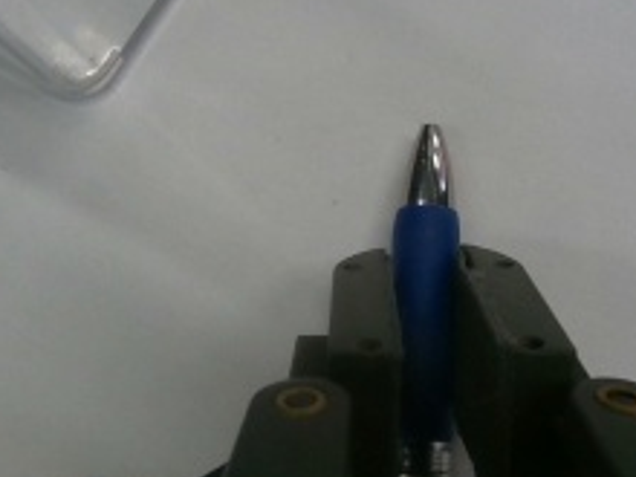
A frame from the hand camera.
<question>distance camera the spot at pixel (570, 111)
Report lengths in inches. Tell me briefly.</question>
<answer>Its depth is about 4.6 inches.</answer>
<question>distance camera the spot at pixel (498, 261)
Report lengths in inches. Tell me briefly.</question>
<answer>Its depth is about 3.5 inches.</answer>
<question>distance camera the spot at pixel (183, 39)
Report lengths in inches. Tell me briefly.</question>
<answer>Its depth is about 5.1 inches.</answer>
